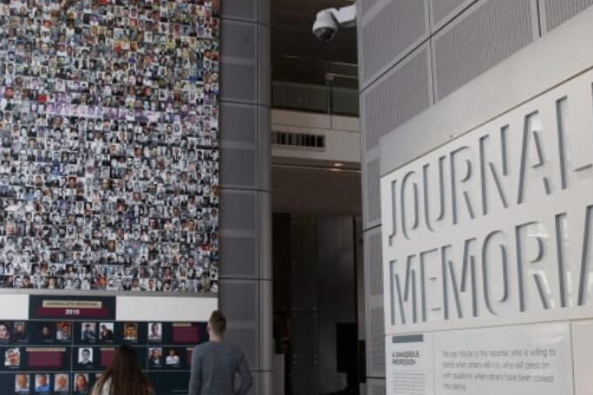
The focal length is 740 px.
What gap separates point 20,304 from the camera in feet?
28.4

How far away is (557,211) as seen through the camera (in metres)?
3.77

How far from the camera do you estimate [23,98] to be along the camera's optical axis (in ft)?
29.9

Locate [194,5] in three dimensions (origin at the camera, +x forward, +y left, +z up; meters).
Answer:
(10.10, 1.37, 2.56)

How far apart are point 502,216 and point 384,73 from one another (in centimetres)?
218

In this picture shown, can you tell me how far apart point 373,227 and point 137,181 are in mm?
4264

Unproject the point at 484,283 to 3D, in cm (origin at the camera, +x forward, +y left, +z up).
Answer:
(435, -110, -50)

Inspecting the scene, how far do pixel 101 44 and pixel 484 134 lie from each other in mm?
6415

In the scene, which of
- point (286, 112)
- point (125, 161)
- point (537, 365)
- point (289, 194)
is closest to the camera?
point (537, 365)

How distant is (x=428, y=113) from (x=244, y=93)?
17.4 ft

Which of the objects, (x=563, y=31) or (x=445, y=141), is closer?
(x=563, y=31)

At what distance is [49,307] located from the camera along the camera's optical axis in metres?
8.75

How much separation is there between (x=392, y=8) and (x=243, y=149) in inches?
172

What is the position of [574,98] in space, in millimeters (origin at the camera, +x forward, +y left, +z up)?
(3746, -1376, 487)

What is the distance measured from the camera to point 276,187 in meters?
17.2

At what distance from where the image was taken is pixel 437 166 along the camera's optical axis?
197 inches

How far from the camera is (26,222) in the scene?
8.81 m

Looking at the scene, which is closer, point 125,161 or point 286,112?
point 125,161

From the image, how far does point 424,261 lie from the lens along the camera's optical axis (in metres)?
5.06

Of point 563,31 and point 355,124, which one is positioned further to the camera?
point 355,124

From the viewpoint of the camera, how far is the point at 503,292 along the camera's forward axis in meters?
4.17

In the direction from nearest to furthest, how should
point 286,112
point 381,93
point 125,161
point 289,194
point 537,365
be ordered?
point 537,365
point 381,93
point 125,161
point 286,112
point 289,194

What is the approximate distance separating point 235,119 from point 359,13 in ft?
12.2
